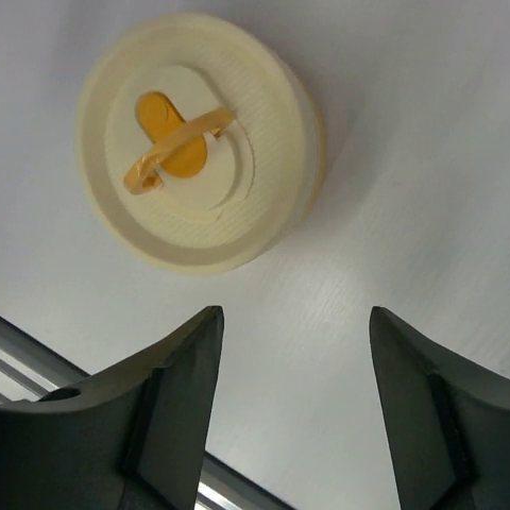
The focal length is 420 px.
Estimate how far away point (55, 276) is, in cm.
28.7
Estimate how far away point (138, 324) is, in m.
0.285
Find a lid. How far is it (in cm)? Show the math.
Position in the image: (200, 143)
Edges: (105, 54), (285, 233)
Size in the image = √((285 − 105)² + (233 − 54)²) = 254 px
Actual size ≈ 11.3 cm
Depth = focal length × actual size ÷ size in the image = 420 × 11.3 ÷ 254 = 18.7 cm
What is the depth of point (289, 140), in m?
0.177
